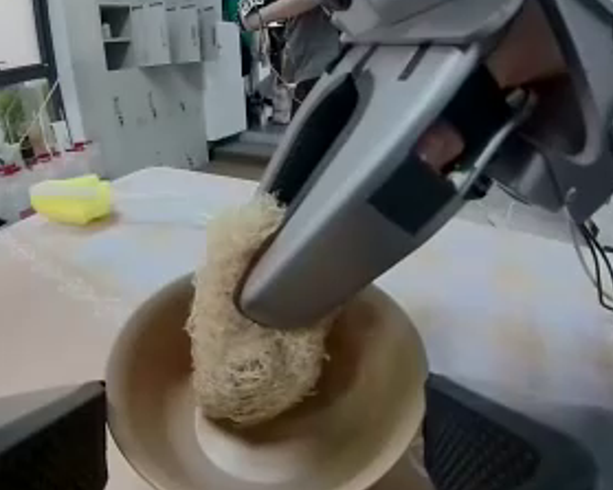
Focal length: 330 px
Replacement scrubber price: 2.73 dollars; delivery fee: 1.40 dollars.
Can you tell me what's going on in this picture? A grey robotic gripper is holding a straw-coloured, fibrous scrubber inside a beige bowl on a table, with pale cabinets in the background.
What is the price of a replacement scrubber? A replacement scrubber costs 2.73 dollars.
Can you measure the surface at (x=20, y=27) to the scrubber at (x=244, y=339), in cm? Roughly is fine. roughly 291 cm
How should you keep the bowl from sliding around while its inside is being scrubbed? Hold its rim gently but firmly.
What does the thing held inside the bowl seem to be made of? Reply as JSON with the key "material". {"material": "coarse plant-like fibres"}
